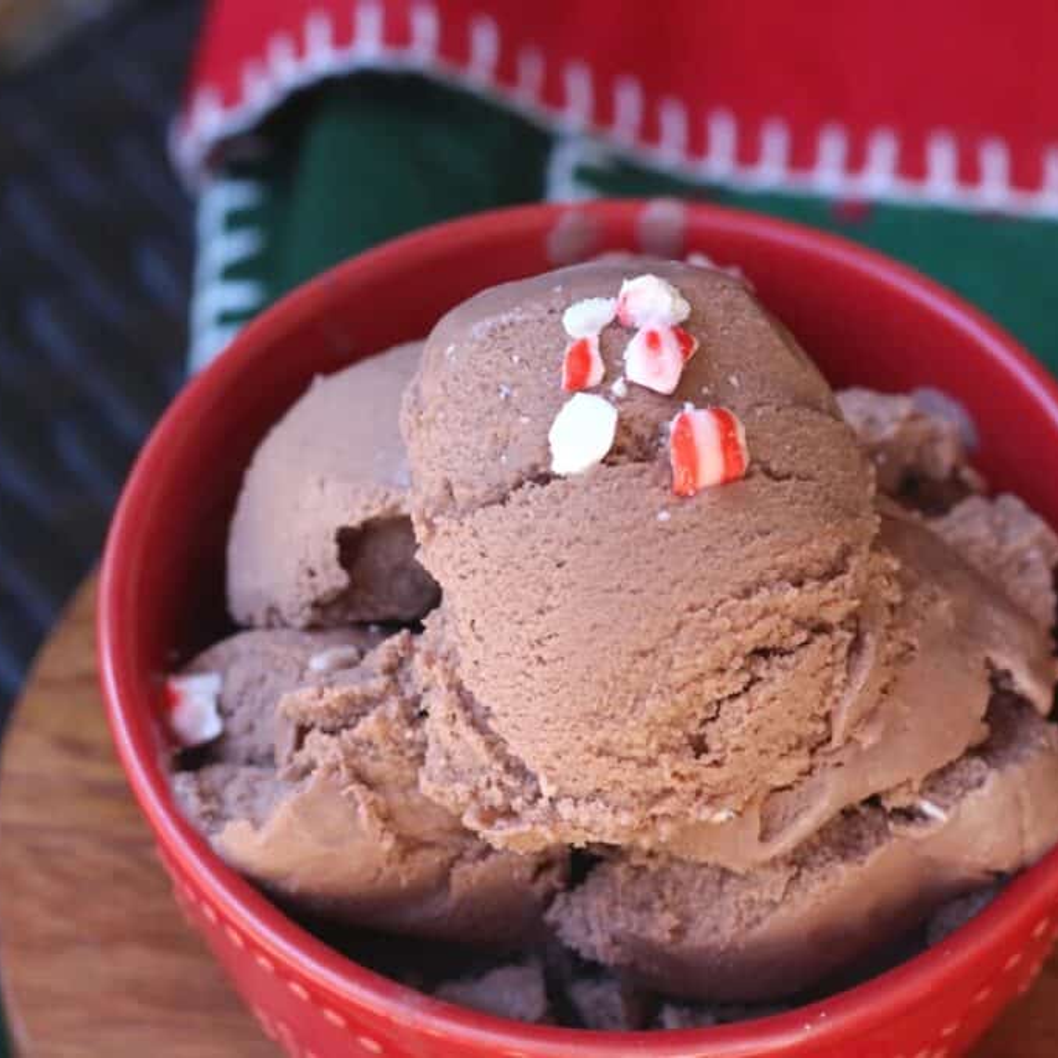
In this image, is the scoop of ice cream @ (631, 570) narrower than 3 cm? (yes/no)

no

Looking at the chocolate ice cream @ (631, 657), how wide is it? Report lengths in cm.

9.1 cm

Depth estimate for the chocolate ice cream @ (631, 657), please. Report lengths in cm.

28.2 cm

